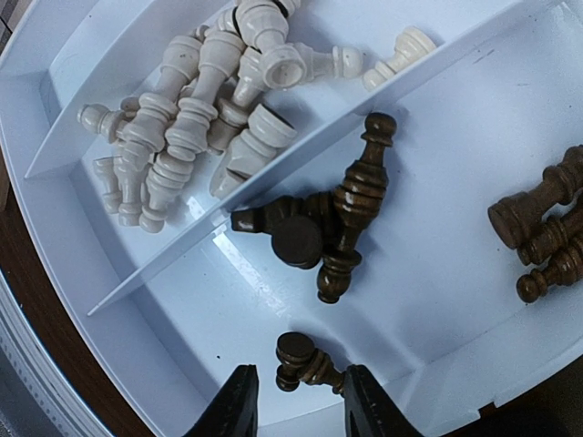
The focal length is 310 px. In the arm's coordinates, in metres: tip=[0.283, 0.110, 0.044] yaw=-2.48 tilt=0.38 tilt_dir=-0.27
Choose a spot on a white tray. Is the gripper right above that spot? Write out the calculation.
White tray: pixel (228, 300)
Spot straight below the gripper: (314, 347)
Gap right in the image ≈ -0.040 m
Gap up in the image ≈ 0.014 m
Image right, in the arm's axes = (cos(yaw), sin(yaw)) = (cos(-2.48), sin(-2.48)) = (-0.789, -0.614)
Image up, in the arm's axes = (-sin(yaw), cos(yaw)) = (0.614, -0.789)
Move = gap right × image right + gap up × image up = -0.040 × (-0.789, -0.614) + 0.014 × (0.614, -0.789) = (0.040, 0.014) m
Target = tip + move = (0.283, 0.110) + (0.040, 0.014) = (0.323, 0.124) m
Length of the move = √(0.040² + 0.014²) = 0.042 m
Lined up (within 0.02 m)? 0.042 ≥ 0.02, so no
